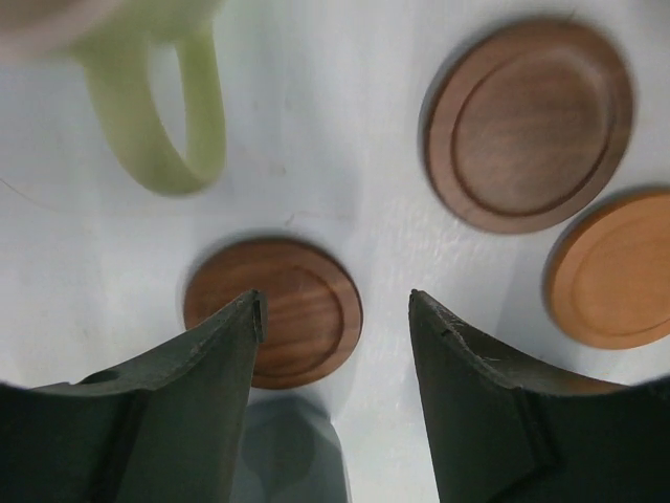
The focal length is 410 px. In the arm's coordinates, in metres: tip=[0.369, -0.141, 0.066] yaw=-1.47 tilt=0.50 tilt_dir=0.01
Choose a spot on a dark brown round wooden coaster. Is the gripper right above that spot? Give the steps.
Dark brown round wooden coaster: at (315, 313)
Spot straight below the gripper: (329, 252)
Gap right in the image ~ -0.007 m
Gap up in the image ~ -0.032 m
Image right, in the arm's axes = (cos(yaw), sin(yaw)) = (cos(-1.47), sin(-1.47)) = (0.101, -0.995)
Image up, in the arm's axes = (-sin(yaw), cos(yaw)) = (0.995, 0.101)
Move = gap right * image right + gap up * image up = -0.007 * (0.101, -0.995) + (-0.032) * (0.995, 0.101) = (-0.033, 0.004) m
Target = tip + move = (0.369, -0.141) + (-0.033, 0.004) = (0.336, -0.137) m
Distance to move = sqrt((-0.033)**2 + 0.004**2) = 0.033 m
Lined up (within 0.02 m)? 0.033 >= 0.02, so no
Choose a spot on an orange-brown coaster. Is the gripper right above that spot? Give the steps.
Orange-brown coaster: at (608, 278)
Spot straight below the gripper: (329, 252)
Gap right in the image ~ 0.141 m
Gap up in the image ~ -0.016 m
Image right, in the arm's axes = (cos(yaw), sin(yaw)) = (cos(-1.47), sin(-1.47)) = (0.101, -0.995)
Image up, in the arm's axes = (-sin(yaw), cos(yaw)) = (0.995, 0.101)
Move = gap right * image right + gap up * image up = 0.141 * (0.101, -0.995) + (-0.016) * (0.995, 0.101) = (-0.002, -0.142) m
Target = tip + move = (0.369, -0.141) + (-0.002, -0.142) = (0.367, -0.283) m
Distance to move = sqrt((-0.002)**2 + (-0.142)**2) = 0.142 m
Lined up (within 0.02 m)? 0.142 >= 0.02, so no
